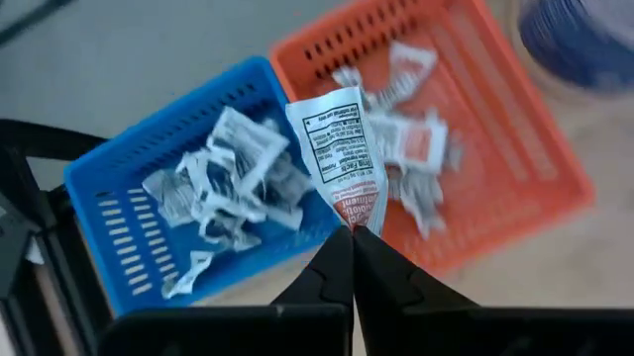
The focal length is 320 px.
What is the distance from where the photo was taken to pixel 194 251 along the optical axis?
23.8cm

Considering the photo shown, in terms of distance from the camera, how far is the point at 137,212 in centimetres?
23.1

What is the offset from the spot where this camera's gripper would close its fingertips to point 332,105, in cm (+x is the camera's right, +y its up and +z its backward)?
(-0.6, 4.6, -0.4)

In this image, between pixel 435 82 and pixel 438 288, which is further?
pixel 435 82

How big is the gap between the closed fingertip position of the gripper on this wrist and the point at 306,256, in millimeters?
124

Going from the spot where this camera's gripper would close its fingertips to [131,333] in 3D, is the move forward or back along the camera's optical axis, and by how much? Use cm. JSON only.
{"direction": "back", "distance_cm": 7.4}

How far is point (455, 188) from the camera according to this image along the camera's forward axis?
8.21 inches

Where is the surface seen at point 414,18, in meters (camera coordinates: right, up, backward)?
(0.061, 0.105, -0.205)

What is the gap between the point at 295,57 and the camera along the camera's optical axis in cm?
19.2

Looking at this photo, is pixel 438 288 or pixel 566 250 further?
pixel 566 250

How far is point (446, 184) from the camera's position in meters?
0.21

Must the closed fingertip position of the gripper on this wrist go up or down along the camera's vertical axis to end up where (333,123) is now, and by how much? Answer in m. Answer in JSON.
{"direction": "up", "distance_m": 0.040}

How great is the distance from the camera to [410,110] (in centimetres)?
21.6

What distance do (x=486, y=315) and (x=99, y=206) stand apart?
0.777ft

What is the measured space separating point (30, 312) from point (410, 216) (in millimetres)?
300

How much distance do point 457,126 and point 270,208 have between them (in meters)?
0.14

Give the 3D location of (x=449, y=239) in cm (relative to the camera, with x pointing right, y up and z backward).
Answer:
(7.2, -3.3, -17.8)

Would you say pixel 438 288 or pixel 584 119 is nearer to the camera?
pixel 438 288

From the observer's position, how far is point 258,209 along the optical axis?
0.20 meters

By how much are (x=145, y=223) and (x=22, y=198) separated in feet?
0.31

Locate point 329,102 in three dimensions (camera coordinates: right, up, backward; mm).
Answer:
(3, 28, -113)

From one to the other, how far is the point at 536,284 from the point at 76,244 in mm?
331

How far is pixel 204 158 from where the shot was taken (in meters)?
0.20

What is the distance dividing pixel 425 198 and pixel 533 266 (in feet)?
0.27

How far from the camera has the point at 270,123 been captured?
21.2 centimetres

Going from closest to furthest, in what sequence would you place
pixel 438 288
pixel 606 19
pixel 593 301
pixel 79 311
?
pixel 438 288
pixel 606 19
pixel 593 301
pixel 79 311

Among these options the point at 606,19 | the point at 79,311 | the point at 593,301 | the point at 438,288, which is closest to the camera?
the point at 438,288
